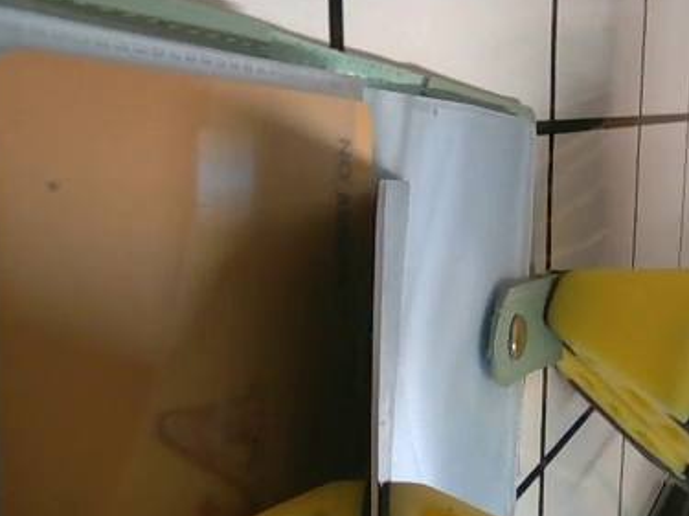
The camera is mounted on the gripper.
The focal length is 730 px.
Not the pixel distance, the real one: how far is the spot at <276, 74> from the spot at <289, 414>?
That's roughly 4.6 centimeters.
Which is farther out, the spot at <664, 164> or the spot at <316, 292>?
The spot at <664, 164>, it's more distant.
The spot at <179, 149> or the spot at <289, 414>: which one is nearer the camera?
The spot at <179, 149> is closer.
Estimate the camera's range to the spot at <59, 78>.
It's about 6.9 centimeters away.
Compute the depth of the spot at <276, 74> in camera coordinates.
About 9.3 centimeters from the camera.
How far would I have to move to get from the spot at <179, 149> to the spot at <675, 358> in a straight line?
It comes to 11.8 centimeters.
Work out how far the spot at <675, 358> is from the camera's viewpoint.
The camera is 15.1 centimeters from the spot at <675, 358>.
